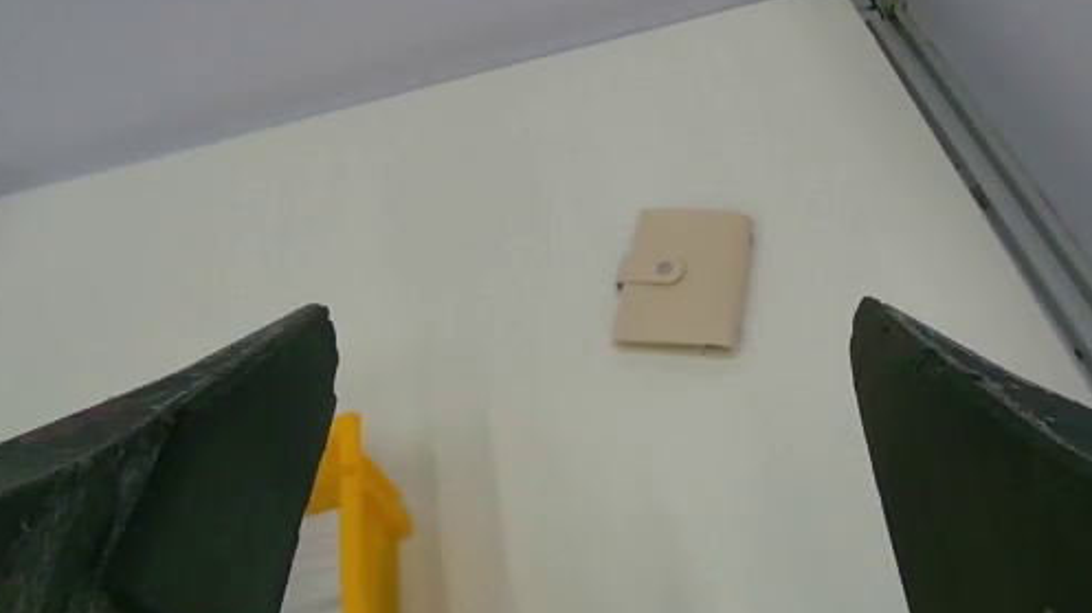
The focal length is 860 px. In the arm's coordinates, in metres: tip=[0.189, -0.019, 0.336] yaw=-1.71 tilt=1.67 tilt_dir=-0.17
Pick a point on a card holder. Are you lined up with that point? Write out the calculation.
Card holder: pixel (686, 280)
Going straight down, the gripper lands: below the picture
Offset right in the picture ≈ -0.011 m
Offset up in the picture ≈ 0.278 m
Picture right, in the arm's axes = (cos(yaw), sin(yaw)) = (cos(-1.71), sin(-1.71)) = (-0.139, -0.990)
Picture up, in the arm's axes = (-sin(yaw), cos(yaw)) = (0.990, -0.139)
Move = offset right × picture right + offset up × picture up = -0.011 × (-0.139, -0.990) + 0.278 × (0.990, -0.139) = (0.277, -0.028) m
Goal = tip + move = (0.189, -0.019) + (0.277, -0.028) = (0.466, -0.047) m
Length of the move = √(0.277² + (-0.028)²) = 0.278 m
Lined up (within 0.02 m)? 0.278 ≥ 0.02, so no
